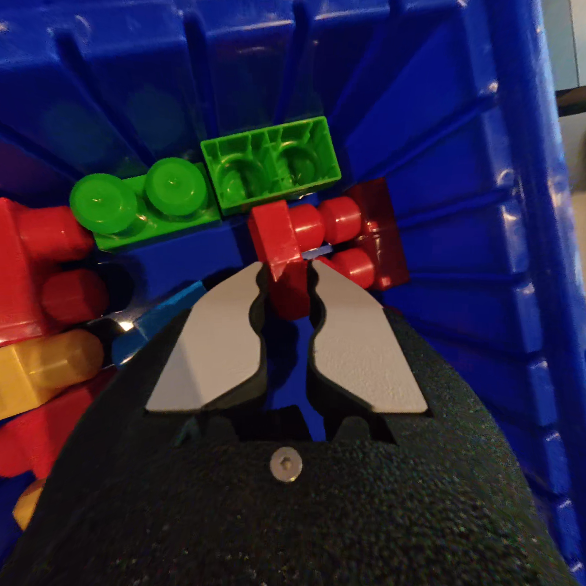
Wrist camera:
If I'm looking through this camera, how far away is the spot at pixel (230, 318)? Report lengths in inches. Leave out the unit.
3.5
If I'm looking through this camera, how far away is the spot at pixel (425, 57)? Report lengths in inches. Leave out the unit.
4.0
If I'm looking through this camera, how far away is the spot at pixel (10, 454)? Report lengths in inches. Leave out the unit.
4.8
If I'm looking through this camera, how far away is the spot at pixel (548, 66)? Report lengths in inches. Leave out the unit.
3.3
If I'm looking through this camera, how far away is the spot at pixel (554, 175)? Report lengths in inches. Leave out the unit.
3.4
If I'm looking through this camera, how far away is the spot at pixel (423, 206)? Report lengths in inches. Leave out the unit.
5.1
